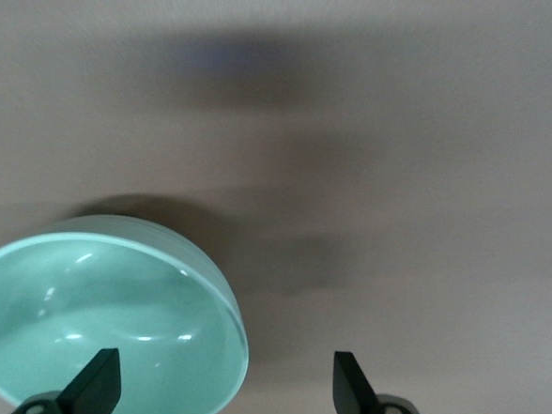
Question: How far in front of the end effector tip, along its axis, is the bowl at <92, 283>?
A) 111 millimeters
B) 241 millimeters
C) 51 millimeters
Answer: C)

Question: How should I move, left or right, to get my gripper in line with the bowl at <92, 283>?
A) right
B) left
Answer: B)

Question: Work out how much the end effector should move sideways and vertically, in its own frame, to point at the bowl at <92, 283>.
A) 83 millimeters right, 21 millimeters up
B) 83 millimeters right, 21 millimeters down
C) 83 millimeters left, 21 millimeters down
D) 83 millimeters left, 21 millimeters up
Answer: D)

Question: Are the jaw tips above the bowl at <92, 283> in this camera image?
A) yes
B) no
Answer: B)

